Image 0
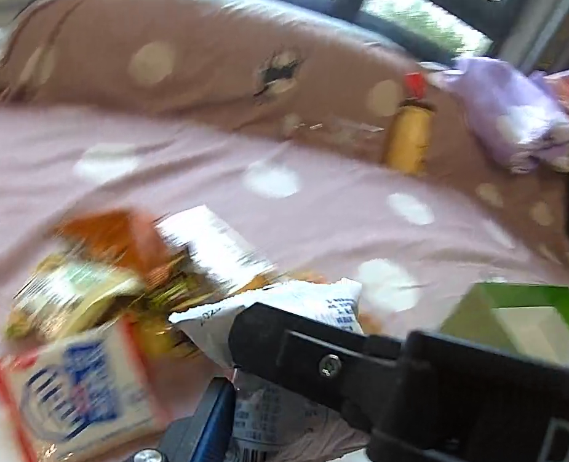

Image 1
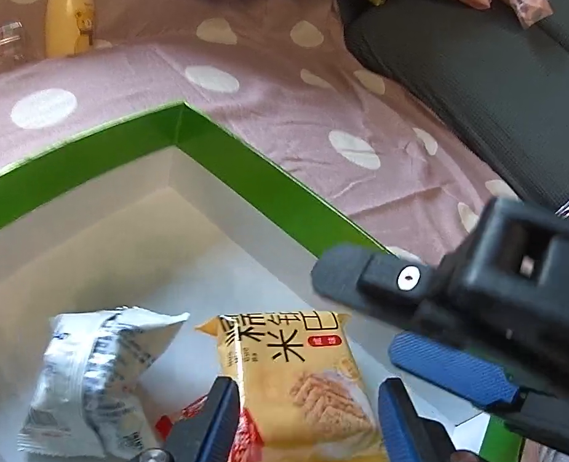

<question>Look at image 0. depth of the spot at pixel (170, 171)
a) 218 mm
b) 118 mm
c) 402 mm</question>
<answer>c)</answer>
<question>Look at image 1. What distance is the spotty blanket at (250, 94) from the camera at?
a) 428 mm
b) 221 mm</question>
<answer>a)</answer>
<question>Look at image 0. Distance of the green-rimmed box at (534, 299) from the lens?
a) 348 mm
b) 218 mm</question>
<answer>a)</answer>
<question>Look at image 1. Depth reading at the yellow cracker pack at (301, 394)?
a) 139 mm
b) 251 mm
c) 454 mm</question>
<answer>a)</answer>
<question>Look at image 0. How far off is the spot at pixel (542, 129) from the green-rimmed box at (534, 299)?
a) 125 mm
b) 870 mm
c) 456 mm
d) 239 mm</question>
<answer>c)</answer>
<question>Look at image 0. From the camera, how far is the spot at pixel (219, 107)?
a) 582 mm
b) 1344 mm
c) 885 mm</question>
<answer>a)</answer>
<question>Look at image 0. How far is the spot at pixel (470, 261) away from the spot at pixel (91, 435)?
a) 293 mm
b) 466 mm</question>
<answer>b)</answer>
